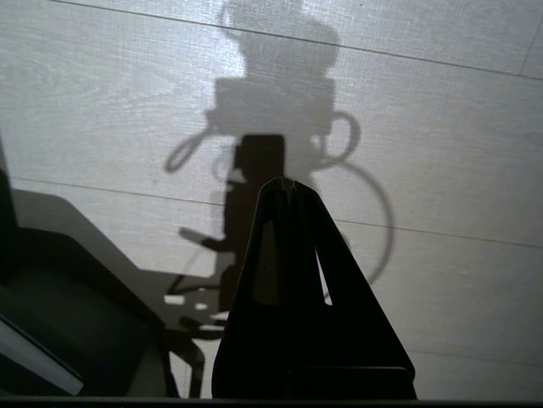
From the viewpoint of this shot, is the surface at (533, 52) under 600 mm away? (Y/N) Y.
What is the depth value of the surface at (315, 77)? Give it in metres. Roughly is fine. Approx. 0.39 m.
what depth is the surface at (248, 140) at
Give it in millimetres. Approx. 412 mm.
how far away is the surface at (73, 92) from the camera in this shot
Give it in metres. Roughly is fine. Approx. 0.38 m.
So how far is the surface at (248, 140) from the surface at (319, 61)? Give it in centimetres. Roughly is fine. Approx. 11 cm.
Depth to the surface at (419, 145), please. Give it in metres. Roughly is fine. Approx. 0.42 m.
